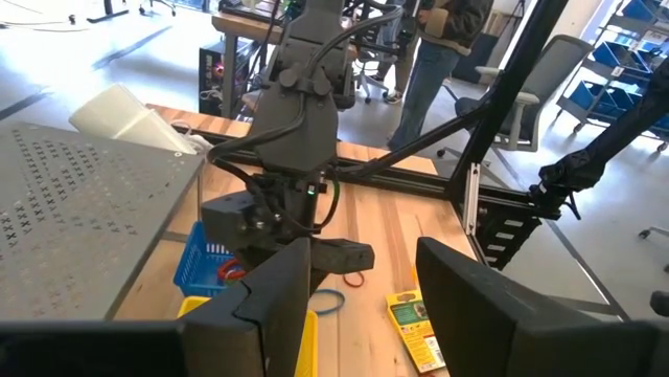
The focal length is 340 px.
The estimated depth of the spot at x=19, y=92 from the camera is 220.3 cm.
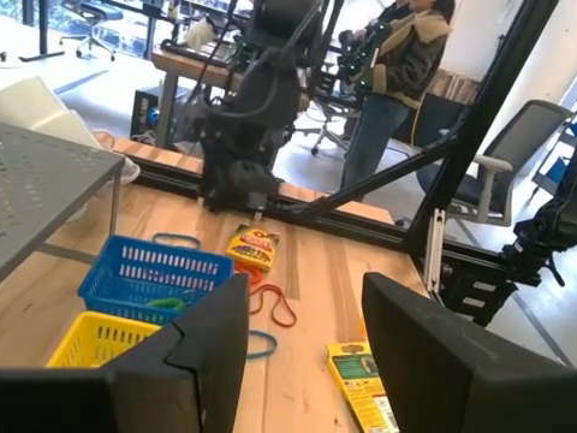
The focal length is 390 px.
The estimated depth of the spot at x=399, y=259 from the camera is 75.1 cm.
